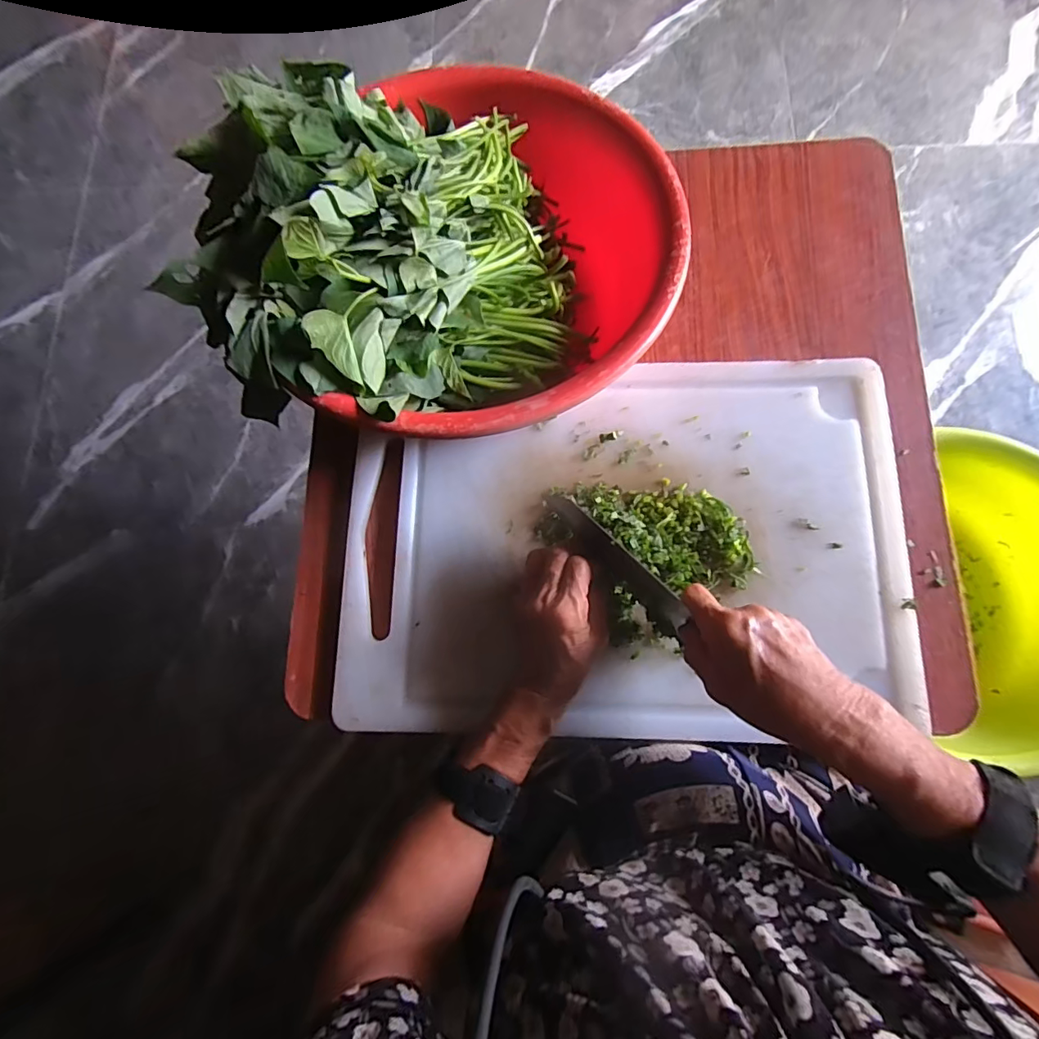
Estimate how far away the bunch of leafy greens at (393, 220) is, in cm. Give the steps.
Edge pixels: (150, 285), (575, 285)
Actual span ≈ 31.9 cm
Apparent span = 575 - 150 = 425 px
Focal length ≈ 500 px
Depth = focal length × actual span / apparent span = 500 × 31.9 / 425 = 37.5 cm
